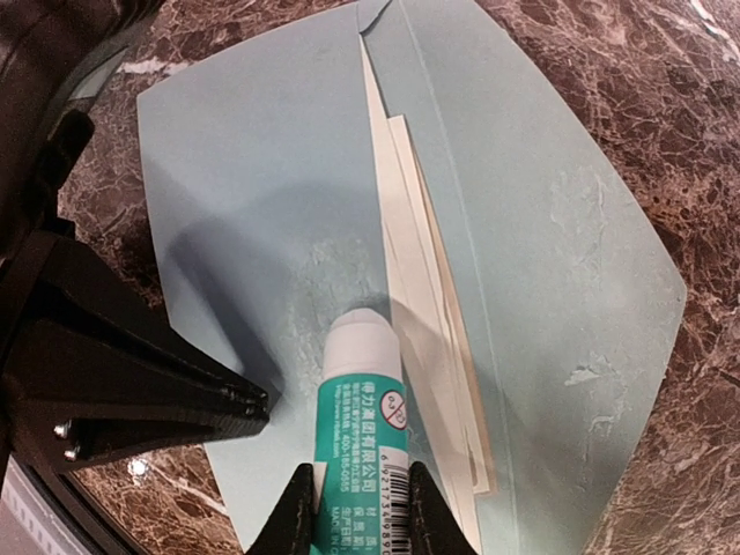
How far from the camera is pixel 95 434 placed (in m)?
0.100

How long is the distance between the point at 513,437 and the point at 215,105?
6.03 inches

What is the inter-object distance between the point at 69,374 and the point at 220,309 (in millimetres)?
64

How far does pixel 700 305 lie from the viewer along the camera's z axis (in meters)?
0.095

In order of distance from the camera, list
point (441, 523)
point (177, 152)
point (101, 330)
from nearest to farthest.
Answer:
point (441, 523) → point (101, 330) → point (177, 152)

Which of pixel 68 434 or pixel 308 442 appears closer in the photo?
pixel 68 434

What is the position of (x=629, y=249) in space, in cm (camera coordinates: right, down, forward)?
(8.2, -0.9, 10.1)

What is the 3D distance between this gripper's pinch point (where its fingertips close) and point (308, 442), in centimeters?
3.8

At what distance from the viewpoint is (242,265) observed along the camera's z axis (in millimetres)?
130

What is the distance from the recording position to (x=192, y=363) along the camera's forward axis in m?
0.103

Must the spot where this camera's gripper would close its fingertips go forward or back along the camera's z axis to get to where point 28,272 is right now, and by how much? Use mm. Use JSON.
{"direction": "back", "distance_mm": 19}

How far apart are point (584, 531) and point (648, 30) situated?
0.583 feet

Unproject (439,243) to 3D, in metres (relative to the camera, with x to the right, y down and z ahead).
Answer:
(0.024, -0.010, 0.114)

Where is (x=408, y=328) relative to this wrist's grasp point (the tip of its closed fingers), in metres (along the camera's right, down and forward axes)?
(0.014, -0.037, 0.024)

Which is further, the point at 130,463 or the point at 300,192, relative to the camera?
the point at 130,463

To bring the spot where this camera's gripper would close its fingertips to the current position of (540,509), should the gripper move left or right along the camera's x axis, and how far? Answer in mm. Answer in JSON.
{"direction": "right", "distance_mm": 61}

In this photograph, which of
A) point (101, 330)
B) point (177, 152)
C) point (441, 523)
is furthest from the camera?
point (177, 152)

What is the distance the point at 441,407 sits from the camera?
11.6cm

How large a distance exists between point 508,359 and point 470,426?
2.4 cm

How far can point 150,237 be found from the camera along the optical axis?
13.9cm

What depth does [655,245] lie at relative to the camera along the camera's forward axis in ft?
0.323

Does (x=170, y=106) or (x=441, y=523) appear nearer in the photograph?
(x=441, y=523)

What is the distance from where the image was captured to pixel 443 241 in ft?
0.374

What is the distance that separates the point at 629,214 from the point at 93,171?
209mm

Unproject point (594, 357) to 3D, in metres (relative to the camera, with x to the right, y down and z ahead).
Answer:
(0.071, 0.024, 0.104)

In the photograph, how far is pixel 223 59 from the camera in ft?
0.423

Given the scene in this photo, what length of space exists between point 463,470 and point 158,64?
0.194m
